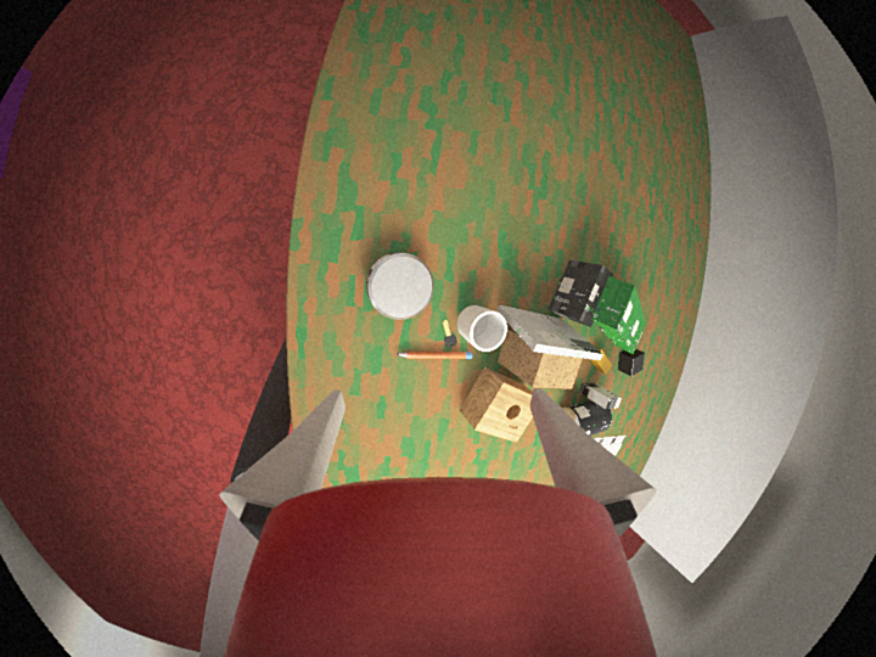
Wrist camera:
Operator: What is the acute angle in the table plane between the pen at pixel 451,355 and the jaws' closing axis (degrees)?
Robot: ~8 degrees.
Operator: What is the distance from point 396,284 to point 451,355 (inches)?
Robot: ~5.7 inches.
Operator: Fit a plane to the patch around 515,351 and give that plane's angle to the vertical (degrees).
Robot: ~0 degrees.
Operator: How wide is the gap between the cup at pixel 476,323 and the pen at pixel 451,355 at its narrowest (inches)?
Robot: ~0.8 inches.
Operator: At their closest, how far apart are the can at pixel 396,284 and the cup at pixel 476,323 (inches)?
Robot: ~2.4 inches.
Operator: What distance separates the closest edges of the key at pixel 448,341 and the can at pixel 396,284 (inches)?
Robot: ~1.8 inches.
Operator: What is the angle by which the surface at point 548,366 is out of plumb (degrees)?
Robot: ~90 degrees.
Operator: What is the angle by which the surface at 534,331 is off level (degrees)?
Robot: ~76 degrees.
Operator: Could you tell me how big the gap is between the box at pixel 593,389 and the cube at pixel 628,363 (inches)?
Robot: ~3.2 inches.
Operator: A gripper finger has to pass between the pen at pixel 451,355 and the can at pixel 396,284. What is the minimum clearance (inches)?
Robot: ~2.1 inches.
